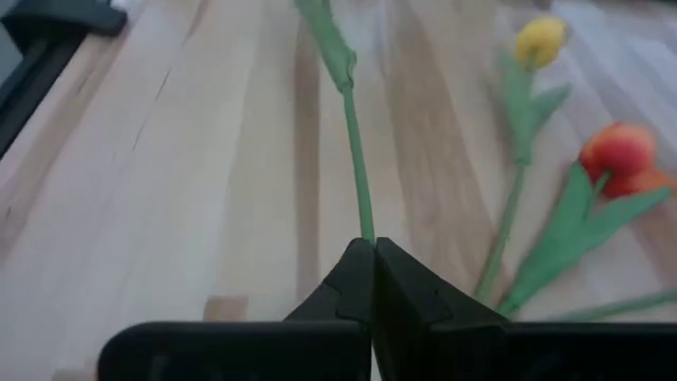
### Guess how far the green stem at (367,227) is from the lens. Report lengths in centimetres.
~16.2 cm

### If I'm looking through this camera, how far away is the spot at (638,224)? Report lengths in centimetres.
~19.4 cm

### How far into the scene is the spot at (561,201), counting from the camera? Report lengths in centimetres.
~18.6 cm

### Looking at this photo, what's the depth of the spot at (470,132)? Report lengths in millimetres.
~214 mm

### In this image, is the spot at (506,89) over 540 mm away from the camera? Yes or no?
no

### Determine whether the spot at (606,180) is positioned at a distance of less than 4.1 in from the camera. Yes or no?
no

